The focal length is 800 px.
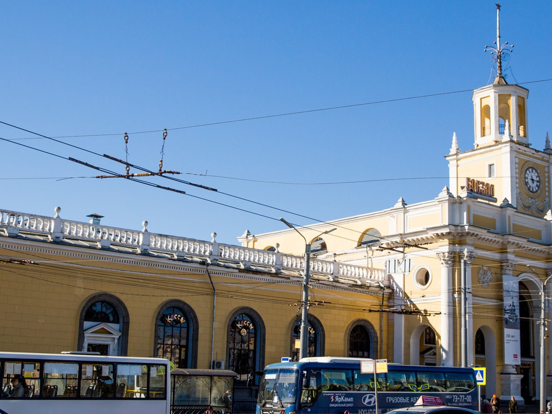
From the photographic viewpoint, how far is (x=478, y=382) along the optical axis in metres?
31.7

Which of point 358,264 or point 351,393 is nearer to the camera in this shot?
point 351,393

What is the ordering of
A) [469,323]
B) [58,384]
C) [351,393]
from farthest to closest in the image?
[469,323] > [351,393] > [58,384]

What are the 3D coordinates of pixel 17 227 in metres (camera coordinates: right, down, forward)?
(-9.84, 0.78, 30.73)

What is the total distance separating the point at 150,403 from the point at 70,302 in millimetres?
10075

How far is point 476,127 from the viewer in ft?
168

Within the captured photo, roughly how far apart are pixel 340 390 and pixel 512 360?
19.8m

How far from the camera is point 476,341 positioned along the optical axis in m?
44.9

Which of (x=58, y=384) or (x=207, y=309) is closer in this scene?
(x=58, y=384)

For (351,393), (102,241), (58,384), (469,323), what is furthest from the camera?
(469,323)

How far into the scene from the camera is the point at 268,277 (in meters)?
38.5

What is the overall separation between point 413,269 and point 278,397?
19.6 metres

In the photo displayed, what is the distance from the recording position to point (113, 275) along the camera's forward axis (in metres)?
33.1

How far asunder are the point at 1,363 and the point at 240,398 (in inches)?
564

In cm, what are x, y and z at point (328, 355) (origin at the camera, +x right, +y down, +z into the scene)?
(270, 764, 4085)

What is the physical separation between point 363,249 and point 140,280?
17148 mm

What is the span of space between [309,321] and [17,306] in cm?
1561

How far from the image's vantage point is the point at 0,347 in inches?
1160

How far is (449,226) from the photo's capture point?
140 ft

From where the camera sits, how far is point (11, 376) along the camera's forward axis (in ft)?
68.6

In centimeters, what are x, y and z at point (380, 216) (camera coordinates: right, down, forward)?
(629, 57, 4746)

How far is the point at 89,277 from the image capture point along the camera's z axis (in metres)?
32.4
